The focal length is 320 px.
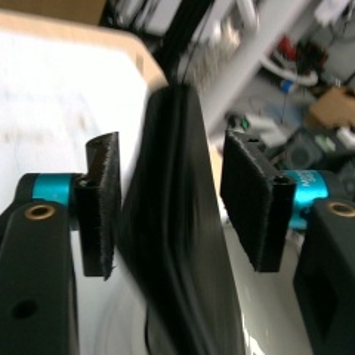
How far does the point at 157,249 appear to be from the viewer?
0.084 m

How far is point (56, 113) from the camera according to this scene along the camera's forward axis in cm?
34.3

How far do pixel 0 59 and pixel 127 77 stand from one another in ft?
0.559

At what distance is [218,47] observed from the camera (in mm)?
199

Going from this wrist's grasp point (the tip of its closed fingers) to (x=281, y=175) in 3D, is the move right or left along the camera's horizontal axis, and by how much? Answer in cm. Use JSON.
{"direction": "right", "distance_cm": 3.0}

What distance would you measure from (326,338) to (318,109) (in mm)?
2570

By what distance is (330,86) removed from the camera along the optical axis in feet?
9.294

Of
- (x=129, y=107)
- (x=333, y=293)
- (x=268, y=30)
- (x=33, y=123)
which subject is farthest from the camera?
(x=129, y=107)

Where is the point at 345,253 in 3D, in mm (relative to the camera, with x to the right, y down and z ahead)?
(32, 15, 64)

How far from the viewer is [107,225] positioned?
0.286 ft

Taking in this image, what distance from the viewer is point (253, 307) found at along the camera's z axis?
0.283m

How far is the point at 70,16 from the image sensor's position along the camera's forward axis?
1.724 meters

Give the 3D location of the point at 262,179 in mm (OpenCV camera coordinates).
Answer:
(22, 1, 89)

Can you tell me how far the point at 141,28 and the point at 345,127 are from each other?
1.018 metres

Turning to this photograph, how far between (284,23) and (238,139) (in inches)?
4.73

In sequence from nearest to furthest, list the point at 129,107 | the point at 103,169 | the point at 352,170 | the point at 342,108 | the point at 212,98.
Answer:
the point at 103,169, the point at 212,98, the point at 129,107, the point at 352,170, the point at 342,108

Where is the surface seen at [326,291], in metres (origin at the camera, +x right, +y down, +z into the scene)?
(0.030, 0.023, 0.068)

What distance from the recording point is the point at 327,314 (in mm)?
67

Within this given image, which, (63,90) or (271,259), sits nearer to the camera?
(271,259)

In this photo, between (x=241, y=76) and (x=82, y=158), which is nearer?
(x=241, y=76)

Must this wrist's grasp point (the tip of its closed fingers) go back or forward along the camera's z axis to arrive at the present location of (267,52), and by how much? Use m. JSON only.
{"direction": "forward", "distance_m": 0.088}

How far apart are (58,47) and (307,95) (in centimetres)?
282.0

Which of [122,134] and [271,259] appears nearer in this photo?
[271,259]

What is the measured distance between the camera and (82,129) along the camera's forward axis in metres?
0.346

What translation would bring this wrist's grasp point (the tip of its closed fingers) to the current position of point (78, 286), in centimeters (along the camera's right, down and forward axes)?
(-7.1, 7.5, 12.1)

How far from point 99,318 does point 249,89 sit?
239.2 cm

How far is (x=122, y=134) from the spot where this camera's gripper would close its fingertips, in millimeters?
273
